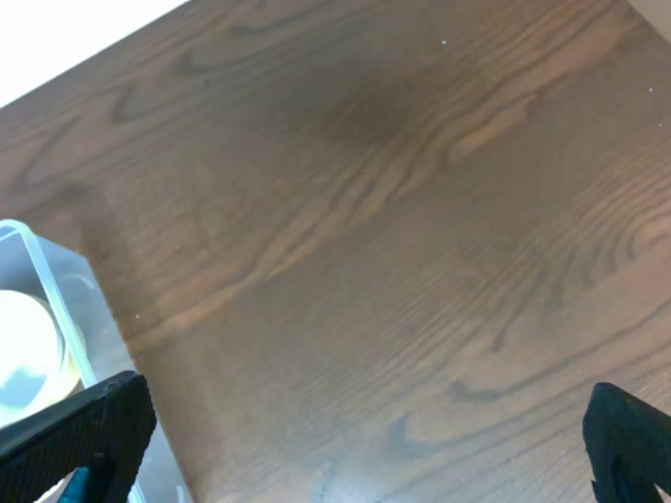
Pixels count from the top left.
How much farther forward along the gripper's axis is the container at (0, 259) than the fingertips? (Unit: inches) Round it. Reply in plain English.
It's 11 inches.
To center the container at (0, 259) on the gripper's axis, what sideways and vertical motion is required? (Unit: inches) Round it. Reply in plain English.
The gripper should go 13 inches to the left and 4 inches down.
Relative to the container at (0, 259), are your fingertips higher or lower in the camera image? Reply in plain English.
The fingertips are lower in the camera image.
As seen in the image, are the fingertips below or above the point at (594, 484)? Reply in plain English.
The fingertips appear above the point at (594, 484) in the image.
